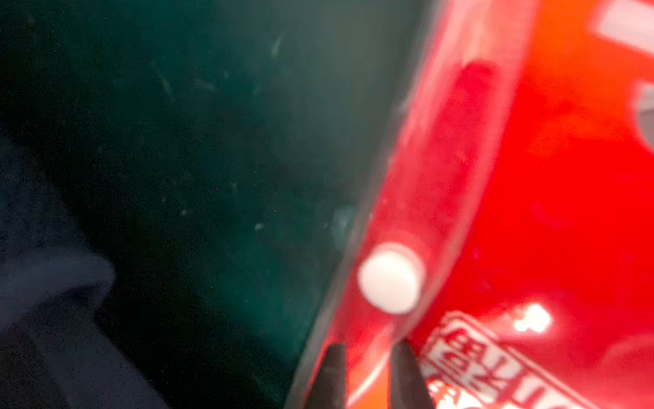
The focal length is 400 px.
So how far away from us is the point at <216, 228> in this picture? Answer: Maybe 10.8 centimeters.
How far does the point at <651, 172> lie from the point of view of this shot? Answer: The depth is 5.9 centimeters.
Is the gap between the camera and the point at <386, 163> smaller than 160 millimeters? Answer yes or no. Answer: Yes
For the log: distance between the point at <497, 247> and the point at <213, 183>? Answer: The distance is about 6.6 centimeters.
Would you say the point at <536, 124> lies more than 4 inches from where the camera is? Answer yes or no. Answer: No
